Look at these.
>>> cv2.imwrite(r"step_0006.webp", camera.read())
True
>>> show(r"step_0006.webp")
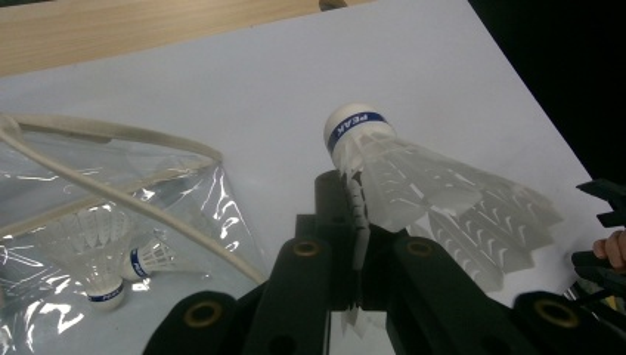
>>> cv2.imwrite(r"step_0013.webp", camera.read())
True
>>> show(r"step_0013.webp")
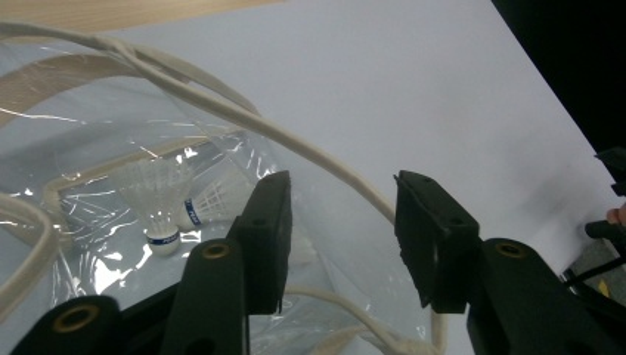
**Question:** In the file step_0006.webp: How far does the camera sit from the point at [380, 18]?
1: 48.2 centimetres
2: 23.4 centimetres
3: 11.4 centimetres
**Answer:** 1

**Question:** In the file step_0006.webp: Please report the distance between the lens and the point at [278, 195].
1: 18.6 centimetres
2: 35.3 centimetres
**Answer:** 2

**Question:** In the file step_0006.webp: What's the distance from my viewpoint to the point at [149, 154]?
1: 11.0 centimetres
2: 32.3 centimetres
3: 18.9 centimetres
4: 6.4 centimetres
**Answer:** 2

